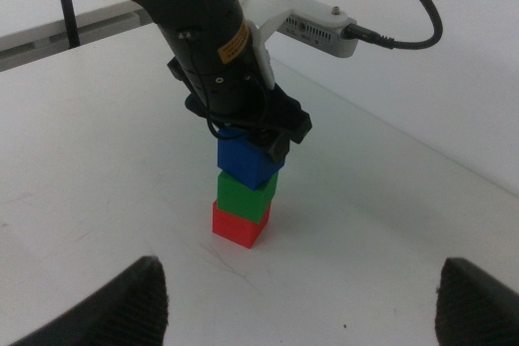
which way to nudge the arm for the blue cube at x=249, y=162, left or right
Return JSON.
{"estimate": "left"}
How far past the fingertips, in the pointing direction, is the blue cube at x=249, y=162, in mm? Roughly is fine. Return JSON.
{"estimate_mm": 298}
